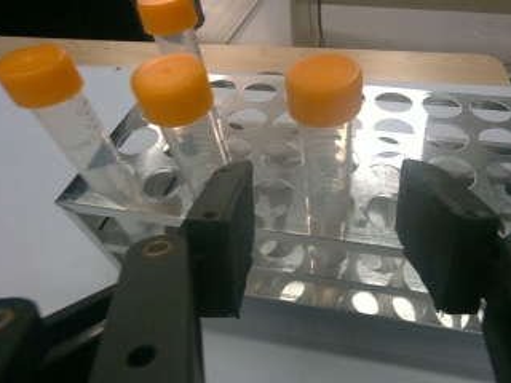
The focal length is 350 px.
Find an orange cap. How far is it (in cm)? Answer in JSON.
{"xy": [34, 71], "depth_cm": 10.0}
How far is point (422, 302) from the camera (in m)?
0.155
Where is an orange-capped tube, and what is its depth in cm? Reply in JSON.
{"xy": [171, 83], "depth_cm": 9.2}
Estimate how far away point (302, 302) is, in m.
0.169
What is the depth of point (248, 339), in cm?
17.1
